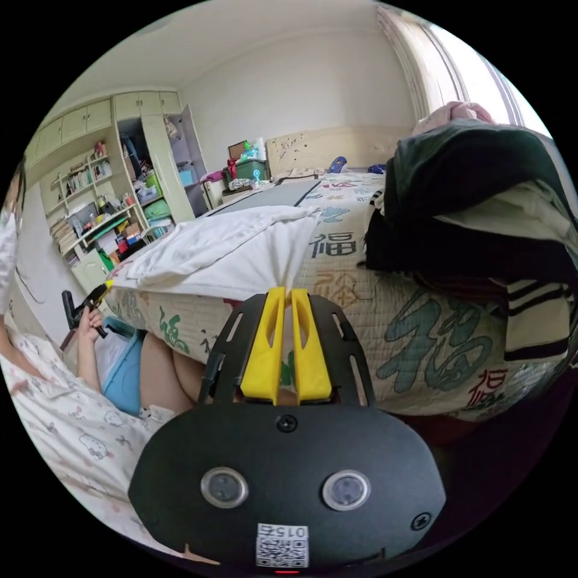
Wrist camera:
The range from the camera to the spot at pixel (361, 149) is nine feet.
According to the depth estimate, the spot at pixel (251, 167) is eleven feet from the camera.
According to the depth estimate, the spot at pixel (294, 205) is three feet from the camera.
